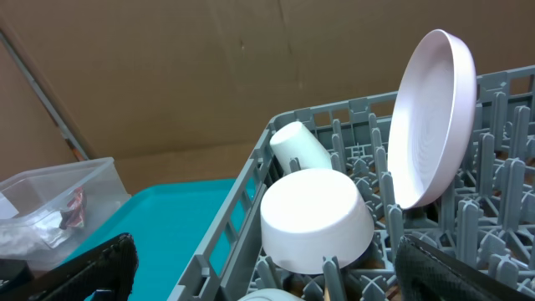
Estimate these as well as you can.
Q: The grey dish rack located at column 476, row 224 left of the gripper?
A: nope
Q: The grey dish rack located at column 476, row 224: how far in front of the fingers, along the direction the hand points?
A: approximately 9.2 centimeters
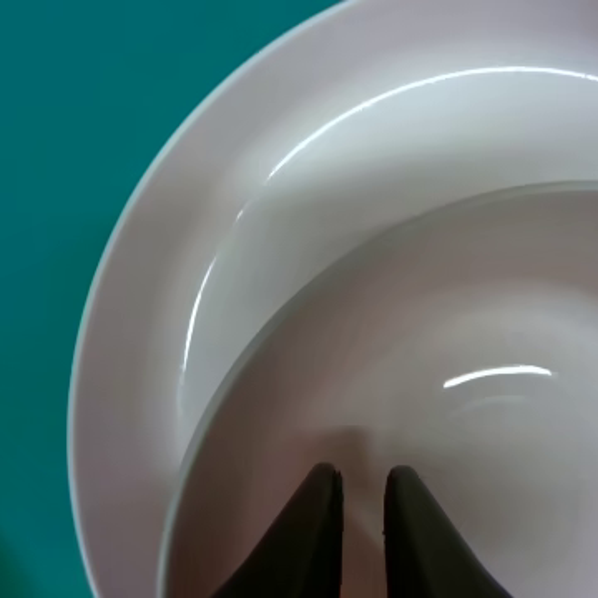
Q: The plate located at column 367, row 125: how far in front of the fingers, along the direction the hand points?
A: approximately 5.0 centimeters
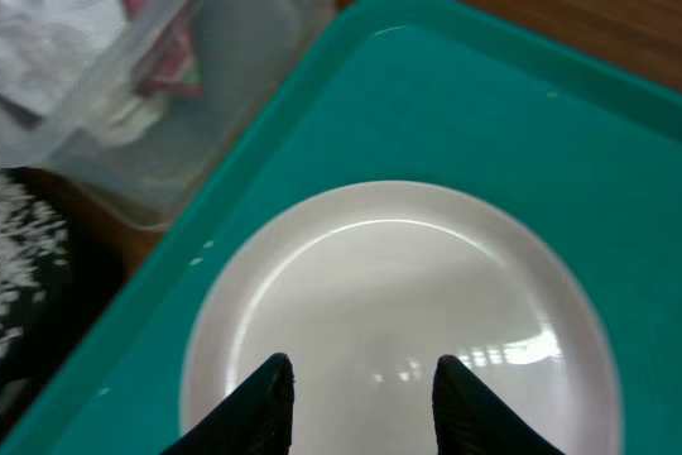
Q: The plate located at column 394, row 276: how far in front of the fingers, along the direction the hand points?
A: approximately 10.4 centimeters
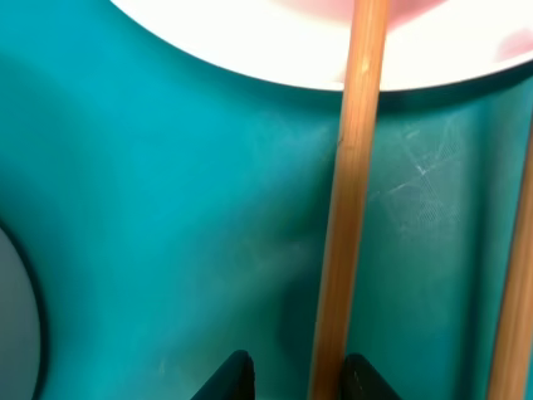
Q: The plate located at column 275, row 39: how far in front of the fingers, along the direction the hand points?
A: approximately 4.6 centimeters
